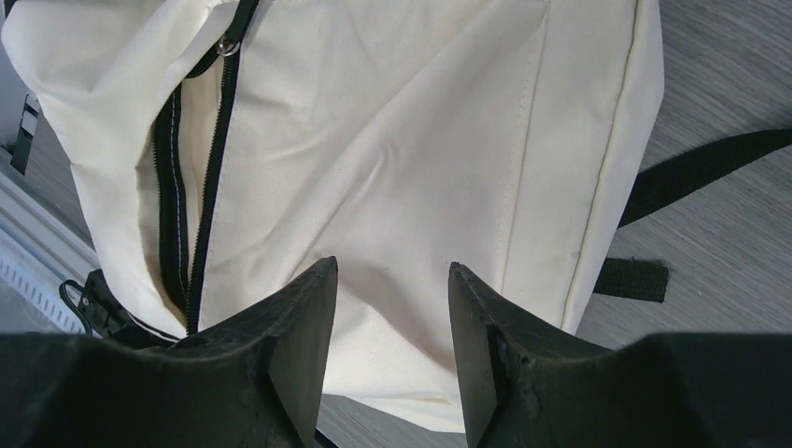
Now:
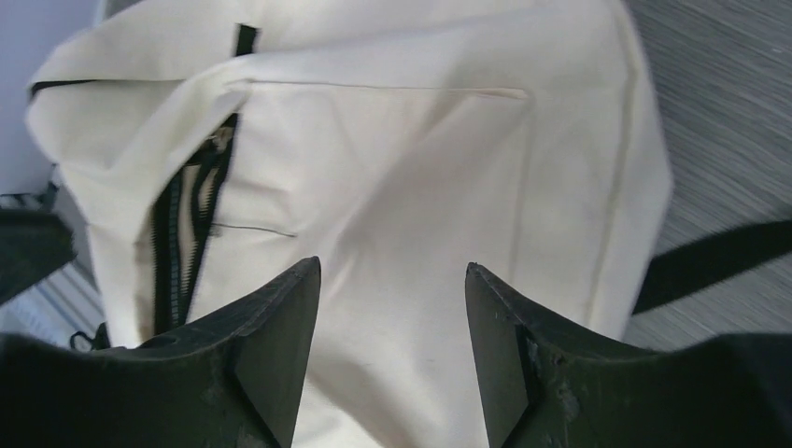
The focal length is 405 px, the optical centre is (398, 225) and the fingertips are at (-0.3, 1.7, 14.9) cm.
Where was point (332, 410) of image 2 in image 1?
[358, 304]
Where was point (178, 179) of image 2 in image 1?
[177, 95]
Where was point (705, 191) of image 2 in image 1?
[687, 109]
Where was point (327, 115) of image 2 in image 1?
[338, 22]
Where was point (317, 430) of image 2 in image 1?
[346, 325]
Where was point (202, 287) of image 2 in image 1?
[220, 205]
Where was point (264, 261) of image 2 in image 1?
[284, 175]
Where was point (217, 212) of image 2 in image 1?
[229, 130]
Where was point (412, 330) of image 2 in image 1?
[429, 236]
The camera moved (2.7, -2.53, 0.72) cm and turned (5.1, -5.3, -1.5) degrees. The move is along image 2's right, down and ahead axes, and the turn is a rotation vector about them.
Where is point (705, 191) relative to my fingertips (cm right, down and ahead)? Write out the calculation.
Same point in image 1: (687, 109)
Lens distortion: small
With the camera's turn undone = (687, 109) rotated by (-5.1, 5.3, 1.5) degrees = (743, 148)
Disparity in y = 148 - 191 = -43 px
Pixels from centre = 148 - 225 = -77 px
Depth = (focal length · move down - pixels from centre · move ahead) / disparity = (405 · (-2.53) - (-77) · 0.72) / (-43) = (-1024.65 - (-55.44)) / (-43) = -969.21 / (-43) = 22.5 cm
Right of the camera ≈ 17.3 cm
Down from the camera ≈ -1.9 cm
From the fingertips = (right, down, depth) - fingertips = (17.3, -1.9, 22.5) - (-0.3, 1.7, 14.9) = (17.6, -3.6, 7.6) cm
Is that point where the fingertips would close? no
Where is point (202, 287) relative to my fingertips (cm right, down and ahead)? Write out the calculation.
Same point in image 1: (220, 205)
Lens distortion: small
With the camera's turn undone = (220, 205) rotated by (-5.1, 5.3, 1.5) degrees = (263, 237)
Disparity in x = 263 - 202 = 61 px
Pixels from centre = 263 - 398 = -135 px
Depth = (focal length · move right - pixels from centre · move ahead) / disparity = (405 · 2.7 - (-135) · 0.72) / 61 = (1093.5 - (-97.2)) / 61 = 1190.7 / 61 = 19.5 cm
Right of the camera = (x - centre x) · depth / focal length = (202 - 398) · 19.5 / 405 = -9.4 cm
Down from the camera = (y - centre y) · depth / focal length = (287 - 225) · 19.5 / 405 = 3.0 cm
From the fingertips = (right, down, depth) - fingertips = (-9.4, 3.0, 19.5) - (-0.3, 1.7, 14.9) = (-9.1, 1.3, 4.6) cm
Is that point where the fingertips would close? no
